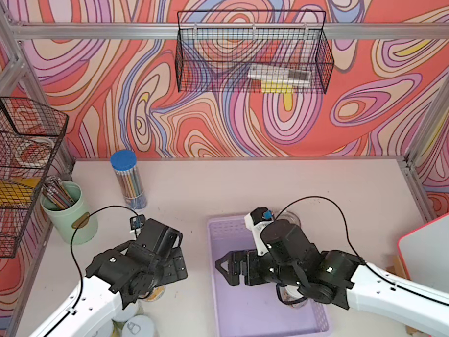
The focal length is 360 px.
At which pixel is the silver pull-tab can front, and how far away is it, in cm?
(139, 334), 81.0 cm
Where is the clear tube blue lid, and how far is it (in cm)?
(124, 163), 92.9 cm
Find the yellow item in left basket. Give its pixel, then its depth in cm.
(13, 192), 72.7 cm
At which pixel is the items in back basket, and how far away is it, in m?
(274, 78), 0.922 m
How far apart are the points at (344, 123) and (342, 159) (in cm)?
14.9
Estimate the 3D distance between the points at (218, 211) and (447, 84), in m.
0.762
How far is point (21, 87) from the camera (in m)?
0.993
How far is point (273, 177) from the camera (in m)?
1.250
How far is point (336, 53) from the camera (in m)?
0.990
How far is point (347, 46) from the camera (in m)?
0.972
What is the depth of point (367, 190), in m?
1.156
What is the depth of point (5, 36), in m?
0.892
